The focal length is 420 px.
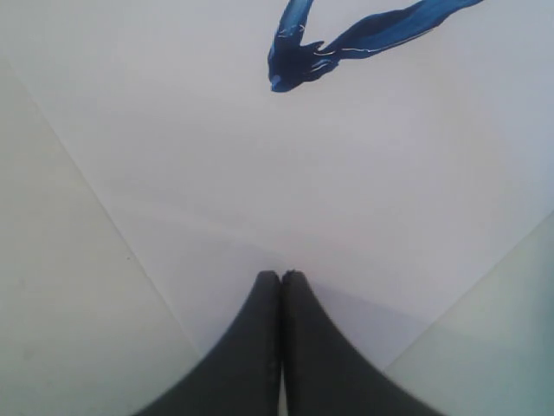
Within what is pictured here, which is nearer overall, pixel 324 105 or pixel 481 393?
pixel 481 393

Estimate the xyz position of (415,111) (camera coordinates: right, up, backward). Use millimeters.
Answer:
(59, 32, -179)

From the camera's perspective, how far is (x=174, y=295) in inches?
5.21

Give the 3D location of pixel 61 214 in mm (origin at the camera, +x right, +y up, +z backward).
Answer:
(-68, -8, -138)

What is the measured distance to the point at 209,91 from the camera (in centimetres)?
16.7

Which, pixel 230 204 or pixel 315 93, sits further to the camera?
pixel 315 93

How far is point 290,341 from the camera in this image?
85 millimetres

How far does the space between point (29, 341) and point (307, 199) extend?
95 mm

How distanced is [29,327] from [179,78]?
10.0 cm

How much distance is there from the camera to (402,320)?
14.1cm

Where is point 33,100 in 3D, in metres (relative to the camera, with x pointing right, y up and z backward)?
(-0.088, 0.032, -0.157)

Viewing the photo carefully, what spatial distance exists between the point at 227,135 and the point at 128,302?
6.8cm

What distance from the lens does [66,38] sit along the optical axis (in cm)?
17.0

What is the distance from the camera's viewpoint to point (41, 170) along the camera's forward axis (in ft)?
0.474

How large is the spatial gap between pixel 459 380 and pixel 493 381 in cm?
1.1

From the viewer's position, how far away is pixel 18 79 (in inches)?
6.35

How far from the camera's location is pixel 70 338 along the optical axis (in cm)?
12.2

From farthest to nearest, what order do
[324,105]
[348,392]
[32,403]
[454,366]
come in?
[324,105], [454,366], [32,403], [348,392]

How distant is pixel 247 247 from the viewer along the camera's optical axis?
0.143m

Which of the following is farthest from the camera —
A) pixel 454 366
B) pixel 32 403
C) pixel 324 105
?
pixel 324 105

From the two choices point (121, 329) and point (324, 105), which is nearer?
point (121, 329)

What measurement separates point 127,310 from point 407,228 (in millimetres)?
98

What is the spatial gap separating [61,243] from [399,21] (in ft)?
0.561
